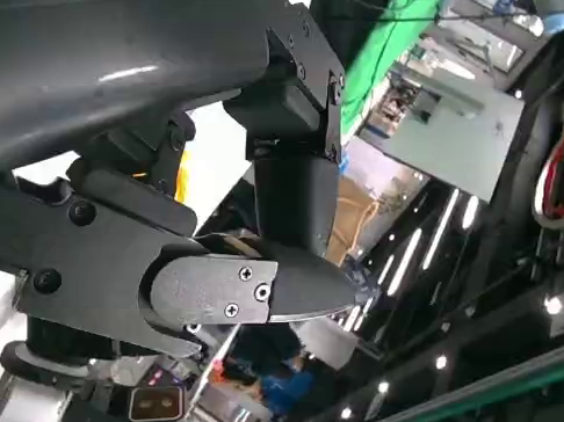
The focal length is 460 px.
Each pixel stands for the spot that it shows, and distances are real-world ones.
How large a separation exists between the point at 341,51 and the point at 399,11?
14.7 centimetres

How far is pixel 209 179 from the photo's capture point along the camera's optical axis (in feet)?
2.28

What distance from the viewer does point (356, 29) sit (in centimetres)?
90.3

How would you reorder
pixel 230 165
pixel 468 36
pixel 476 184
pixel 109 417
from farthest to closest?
pixel 468 36 → pixel 476 184 → pixel 230 165 → pixel 109 417

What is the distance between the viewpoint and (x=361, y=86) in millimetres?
1013

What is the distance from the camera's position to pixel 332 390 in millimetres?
5579

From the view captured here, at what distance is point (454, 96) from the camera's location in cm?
155.5

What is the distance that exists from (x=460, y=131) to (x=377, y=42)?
0.72 m

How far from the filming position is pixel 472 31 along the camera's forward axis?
5.63m

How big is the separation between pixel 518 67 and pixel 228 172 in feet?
20.22

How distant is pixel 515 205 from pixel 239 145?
4.71 meters

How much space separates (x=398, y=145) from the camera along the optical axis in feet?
4.87

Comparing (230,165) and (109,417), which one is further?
(230,165)

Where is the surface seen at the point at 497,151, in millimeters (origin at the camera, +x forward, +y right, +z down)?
(1460, 688, -193)

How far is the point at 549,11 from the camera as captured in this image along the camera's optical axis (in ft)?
4.03

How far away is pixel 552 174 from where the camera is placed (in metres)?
4.52

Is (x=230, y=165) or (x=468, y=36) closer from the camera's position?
(x=230, y=165)

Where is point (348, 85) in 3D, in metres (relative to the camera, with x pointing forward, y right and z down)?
(1.002, 0.146, -0.279)

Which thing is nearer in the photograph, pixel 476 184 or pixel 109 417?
pixel 109 417

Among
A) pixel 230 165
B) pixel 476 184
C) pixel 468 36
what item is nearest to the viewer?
pixel 230 165

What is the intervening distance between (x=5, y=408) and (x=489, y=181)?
1.36 meters

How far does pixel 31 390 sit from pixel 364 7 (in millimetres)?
814

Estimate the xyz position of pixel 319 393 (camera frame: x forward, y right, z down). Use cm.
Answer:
(563.7, 45.7, 224.0)
